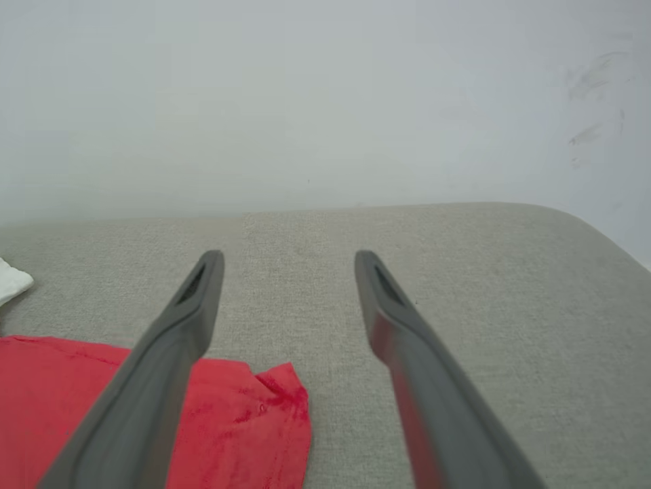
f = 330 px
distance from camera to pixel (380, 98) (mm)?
about 516mm
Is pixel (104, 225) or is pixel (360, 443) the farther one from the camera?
pixel (104, 225)
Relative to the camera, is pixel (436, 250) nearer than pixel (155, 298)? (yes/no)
no
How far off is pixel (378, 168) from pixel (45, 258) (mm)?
about 498mm
